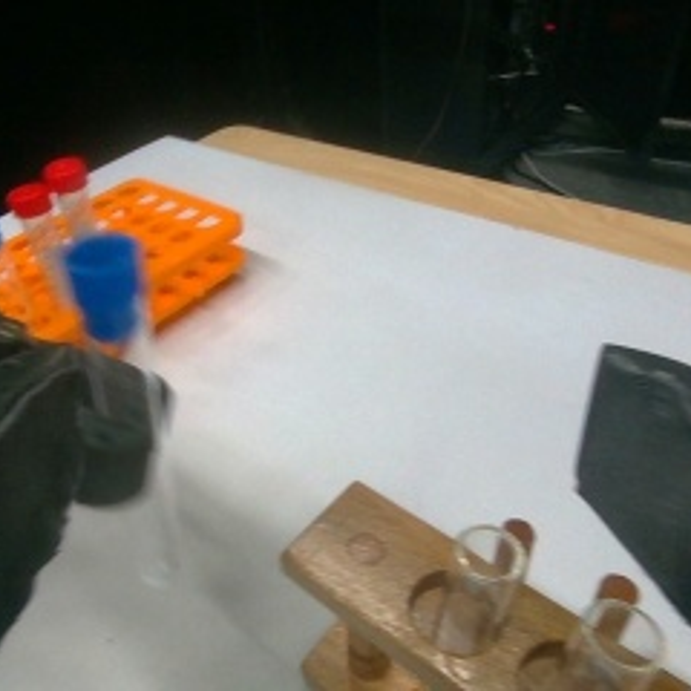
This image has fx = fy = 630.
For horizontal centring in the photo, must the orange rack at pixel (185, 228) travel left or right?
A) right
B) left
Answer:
A
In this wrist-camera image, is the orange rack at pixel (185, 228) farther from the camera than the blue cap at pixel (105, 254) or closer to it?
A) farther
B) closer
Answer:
A
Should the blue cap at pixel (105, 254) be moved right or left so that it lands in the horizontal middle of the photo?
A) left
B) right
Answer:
B
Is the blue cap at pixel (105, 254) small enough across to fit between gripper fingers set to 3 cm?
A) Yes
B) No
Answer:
A
